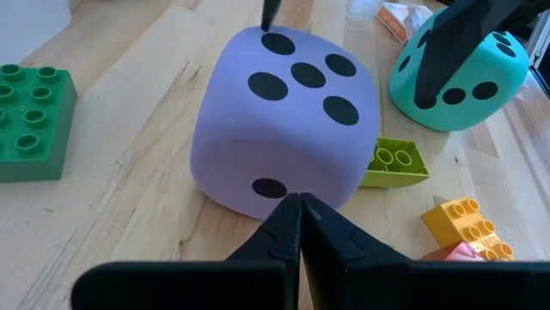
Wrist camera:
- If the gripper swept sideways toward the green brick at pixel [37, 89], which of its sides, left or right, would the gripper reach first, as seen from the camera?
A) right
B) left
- A
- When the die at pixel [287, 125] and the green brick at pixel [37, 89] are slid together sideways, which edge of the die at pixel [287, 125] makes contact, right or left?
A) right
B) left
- B
